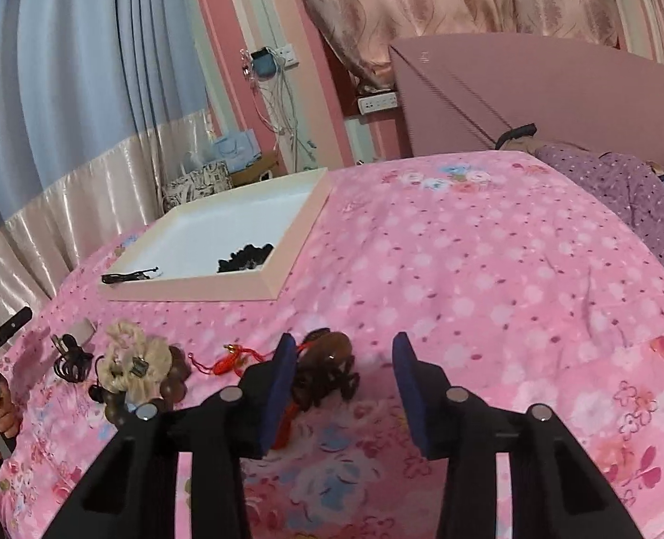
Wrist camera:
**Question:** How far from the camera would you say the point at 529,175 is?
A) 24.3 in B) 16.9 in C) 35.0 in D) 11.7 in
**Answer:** D

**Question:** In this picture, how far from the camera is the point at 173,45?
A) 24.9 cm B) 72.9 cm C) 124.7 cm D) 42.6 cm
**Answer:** B

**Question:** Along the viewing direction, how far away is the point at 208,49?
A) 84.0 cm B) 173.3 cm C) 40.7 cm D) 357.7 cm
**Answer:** A

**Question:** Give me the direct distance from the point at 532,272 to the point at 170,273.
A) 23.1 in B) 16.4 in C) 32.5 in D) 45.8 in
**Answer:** B

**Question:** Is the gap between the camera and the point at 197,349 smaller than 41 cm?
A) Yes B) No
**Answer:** A

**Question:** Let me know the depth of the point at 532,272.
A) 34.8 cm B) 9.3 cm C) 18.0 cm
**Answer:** C

